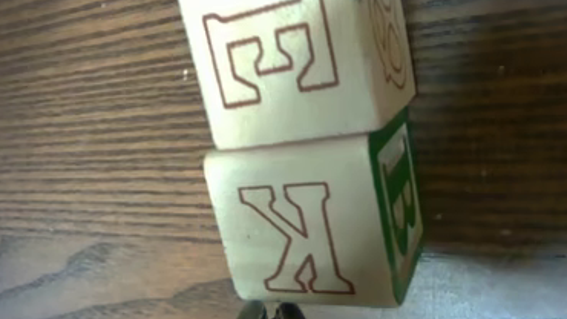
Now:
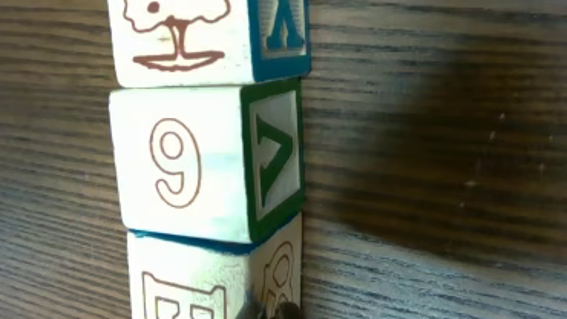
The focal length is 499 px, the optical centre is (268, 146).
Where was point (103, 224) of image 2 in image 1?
[131, 59]
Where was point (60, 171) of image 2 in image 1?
[73, 12]
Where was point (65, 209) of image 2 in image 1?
[86, 58]
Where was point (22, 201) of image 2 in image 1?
[39, 69]
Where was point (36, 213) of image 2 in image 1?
[56, 78]
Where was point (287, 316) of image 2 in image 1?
on the gripper
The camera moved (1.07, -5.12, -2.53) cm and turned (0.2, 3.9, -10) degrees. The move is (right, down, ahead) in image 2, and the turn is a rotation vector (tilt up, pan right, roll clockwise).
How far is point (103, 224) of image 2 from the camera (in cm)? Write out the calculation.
Match in image 1: (131, 59)
Lens distortion: small
Without the rotation = (131, 59) rotated by (-0.2, -3.9, 10) degrees = (112, 33)
Parallax in y = 33 − 224 = -191 px
Pixels from centre = 33 − 146 = -113 px
Depth = (focal length × move down − pixels from centre × move ahead) ÷ parallax = (499 × (-5.12) − (-113) × (-2.53)) ÷ (-191) = (-2554.88 − 285.89) ÷ (-191) = -2840.77 ÷ (-191) = 14.9 cm
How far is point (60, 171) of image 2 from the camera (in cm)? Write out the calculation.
Match in image 1: (73, 12)
Lens distortion: small
Without the rotation = (73, 12) rotated by (-0.2, -3.9, 10) degrees = (60, -26)
Parallax in y = -26 − 171 = -197 px
Pixels from centre = -26 − 146 = -172 px
Depth = (focal length × move down − pixels from centre × move ahead) ÷ parallax = (499 × (-5.12) − (-172) × (-2.53)) ÷ (-197) = (-2554.88 − 435.16) ÷ (-197) = -2990.04 ÷ (-197) = 15.2 cm
